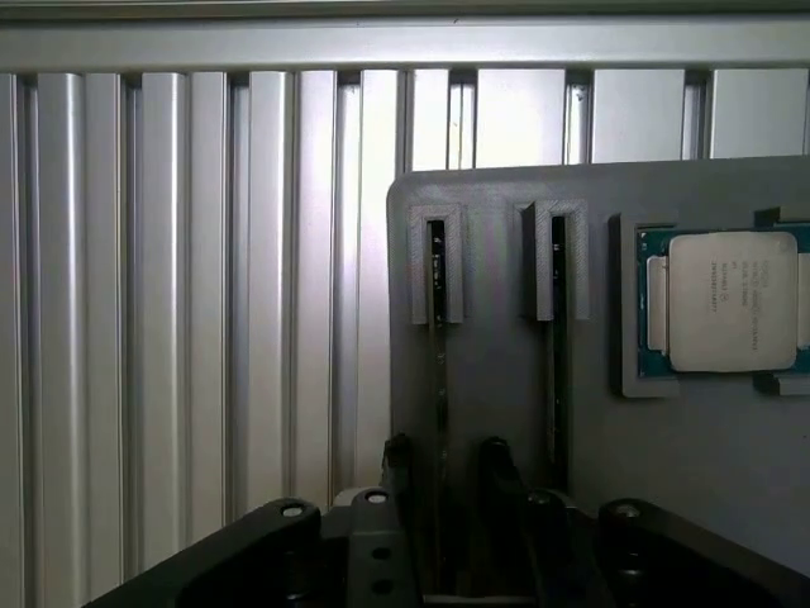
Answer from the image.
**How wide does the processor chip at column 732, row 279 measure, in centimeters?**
Probably around 3.7 centimeters.

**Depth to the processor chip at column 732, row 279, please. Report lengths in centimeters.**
I'd say 14.7 centimeters.

